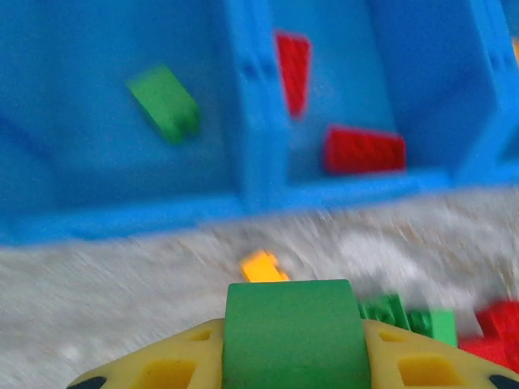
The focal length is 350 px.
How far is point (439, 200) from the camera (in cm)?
31.6
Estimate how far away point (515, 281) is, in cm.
31.5
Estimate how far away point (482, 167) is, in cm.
25.1
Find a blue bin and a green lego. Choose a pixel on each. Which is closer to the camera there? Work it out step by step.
Blue bin: pixel (124, 217), depth ≈ 20.8 cm
Green lego: pixel (292, 316), depth ≈ 7.7 cm
Comparison: 7.7 < 20.8
Closer to the camera: green lego
